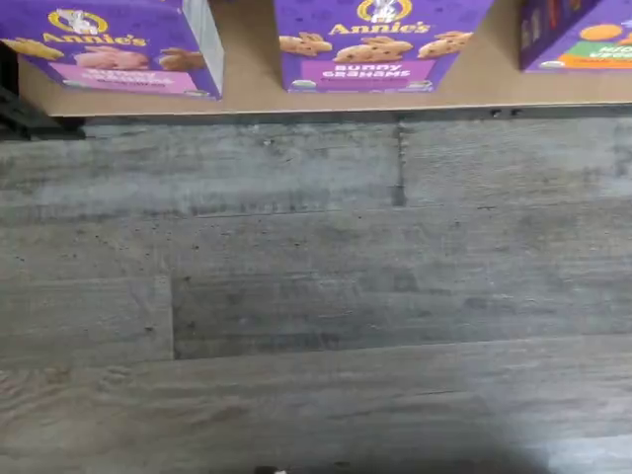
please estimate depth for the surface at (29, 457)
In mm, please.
I'd say 585 mm.

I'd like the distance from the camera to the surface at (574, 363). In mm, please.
Its depth is about 605 mm.

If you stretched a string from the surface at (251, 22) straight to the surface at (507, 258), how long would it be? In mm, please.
Somewhere around 339 mm.

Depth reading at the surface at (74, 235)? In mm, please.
That's 600 mm.

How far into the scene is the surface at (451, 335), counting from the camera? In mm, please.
About 603 mm.

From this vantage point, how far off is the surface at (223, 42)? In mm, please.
The depth is 543 mm.

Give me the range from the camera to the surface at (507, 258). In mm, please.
The surface at (507, 258) sits about 611 mm away.

